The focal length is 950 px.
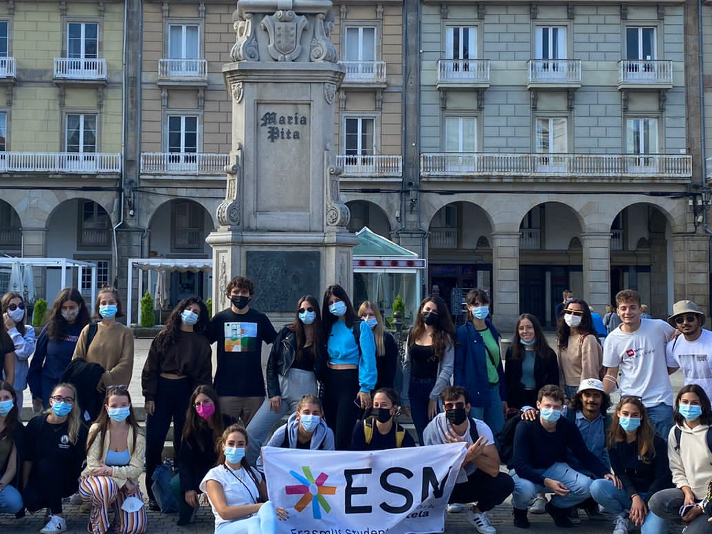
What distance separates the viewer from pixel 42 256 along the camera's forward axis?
33.5 m

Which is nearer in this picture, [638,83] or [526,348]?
[526,348]

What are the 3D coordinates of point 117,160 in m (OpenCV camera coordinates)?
(-8.76, -3.91, 33.92)

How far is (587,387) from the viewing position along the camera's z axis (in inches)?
325

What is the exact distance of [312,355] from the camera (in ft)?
28.0

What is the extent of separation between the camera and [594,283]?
115ft

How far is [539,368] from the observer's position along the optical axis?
28.9ft

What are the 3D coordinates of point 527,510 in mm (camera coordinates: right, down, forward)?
(1391, 1997, 8035)

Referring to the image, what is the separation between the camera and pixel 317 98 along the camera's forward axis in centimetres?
1133

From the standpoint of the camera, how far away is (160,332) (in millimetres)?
7916

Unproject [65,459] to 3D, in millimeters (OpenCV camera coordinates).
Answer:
(-2349, 1558, 7503)

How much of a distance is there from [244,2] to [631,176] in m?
26.6

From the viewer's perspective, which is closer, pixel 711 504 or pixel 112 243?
pixel 711 504

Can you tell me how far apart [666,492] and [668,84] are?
3033 cm

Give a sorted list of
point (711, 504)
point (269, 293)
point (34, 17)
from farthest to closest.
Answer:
point (34, 17)
point (269, 293)
point (711, 504)

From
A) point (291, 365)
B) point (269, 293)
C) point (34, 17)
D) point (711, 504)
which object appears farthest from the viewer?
point (34, 17)

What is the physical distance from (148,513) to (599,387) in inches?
158

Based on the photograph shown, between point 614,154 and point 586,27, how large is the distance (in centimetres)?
477

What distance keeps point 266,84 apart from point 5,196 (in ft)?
82.6

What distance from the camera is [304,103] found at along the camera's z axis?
11322 millimetres

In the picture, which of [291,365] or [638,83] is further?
[638,83]

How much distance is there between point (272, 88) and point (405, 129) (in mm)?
24083

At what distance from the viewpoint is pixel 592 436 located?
8.21m
